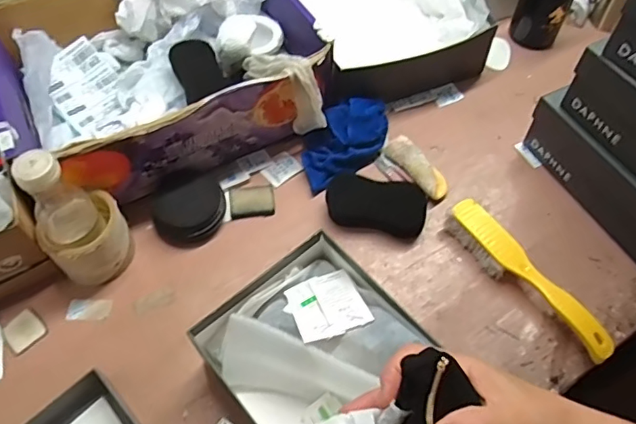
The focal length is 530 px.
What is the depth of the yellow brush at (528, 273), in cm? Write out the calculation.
Opposite edges: (455, 203), (610, 355)
Actual span across the line of sight ≈ 25.2 cm
Apparent span = √((610 - 455)² + (355 - 203)²) = 217 px
Depth = focal length × actual span / apparent span = 530 × 25.2 / 217 = 61.5 cm
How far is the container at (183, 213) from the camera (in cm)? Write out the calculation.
Opposite edges: (188, 169), (188, 248)
Actual span across the line of sight ≈ 10.3 cm
Apparent span = 248 - 169 = 79 px
Depth = focal length × actual span / apparent span = 530 × 10.3 / 79 = 69.1 cm
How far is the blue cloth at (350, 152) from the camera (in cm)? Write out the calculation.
Opposite edges: (301, 162), (386, 114)
Actual span across the line of sight ≈ 13.6 cm
Apparent span = √((386 - 301)² + (162 - 114)²) = 98 px
Depth = focal length × actual span / apparent span = 530 × 13.6 / 98 = 73.6 cm
